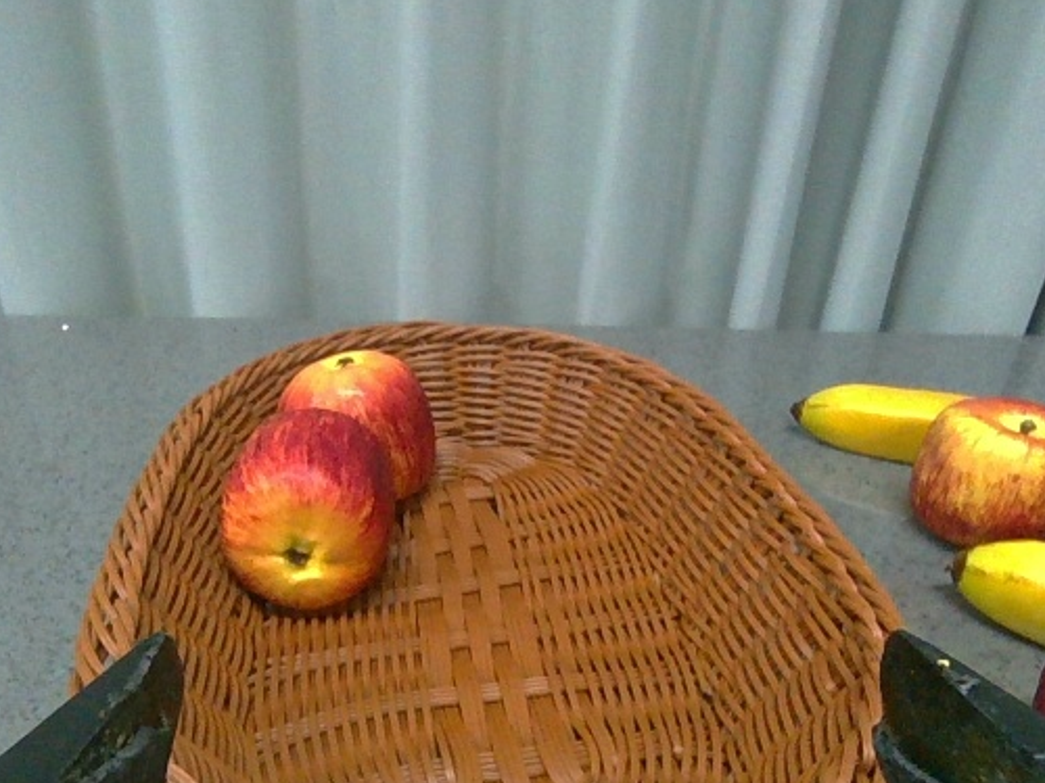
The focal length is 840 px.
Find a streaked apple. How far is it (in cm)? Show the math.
Pixel: (308, 510)
Endpoints: (282, 604), (334, 410)
Span in pixels = √((334 − 282)² + (604 − 410)²) = 201 px
Physical span ≈ 7.6 cm
Depth = focal length × physical span / span in pixels = 840 × 7.6 / 201 = 31.8 cm
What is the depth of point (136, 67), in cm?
58.9
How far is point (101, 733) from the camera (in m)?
0.079
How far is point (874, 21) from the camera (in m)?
0.563
